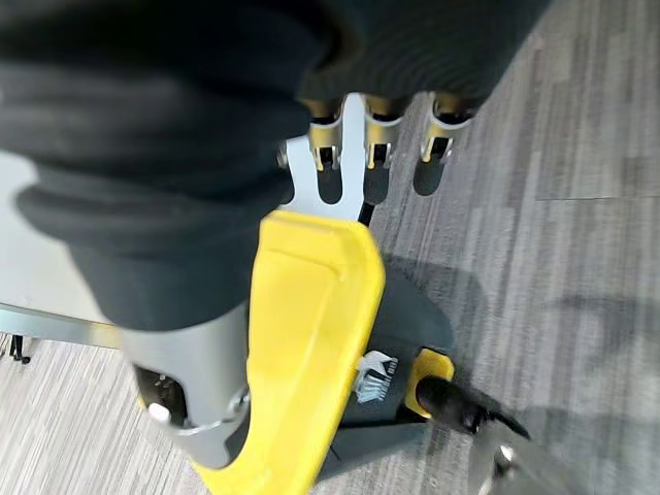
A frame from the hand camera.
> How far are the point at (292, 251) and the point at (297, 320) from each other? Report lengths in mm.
79 millimetres
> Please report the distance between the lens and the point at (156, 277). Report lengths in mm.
64 millimetres
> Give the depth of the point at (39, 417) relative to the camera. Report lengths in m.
1.483 metres
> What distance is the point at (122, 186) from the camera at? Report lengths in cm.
5.4 centimetres
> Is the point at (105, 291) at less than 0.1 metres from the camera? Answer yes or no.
yes
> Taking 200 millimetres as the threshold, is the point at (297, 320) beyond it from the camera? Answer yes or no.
yes
